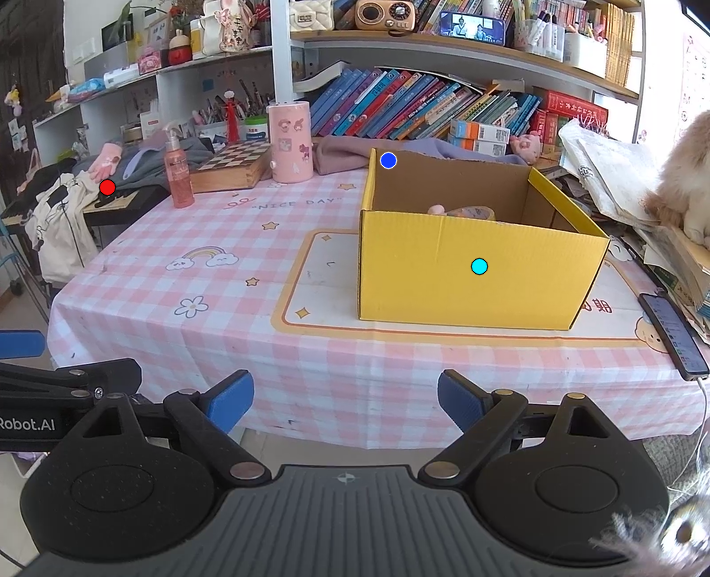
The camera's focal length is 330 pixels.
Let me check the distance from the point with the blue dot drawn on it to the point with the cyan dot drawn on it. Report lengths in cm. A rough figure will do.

23 centimetres

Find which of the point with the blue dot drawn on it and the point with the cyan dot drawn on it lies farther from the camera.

the point with the blue dot drawn on it

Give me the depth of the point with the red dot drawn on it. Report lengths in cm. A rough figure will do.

64 centimetres

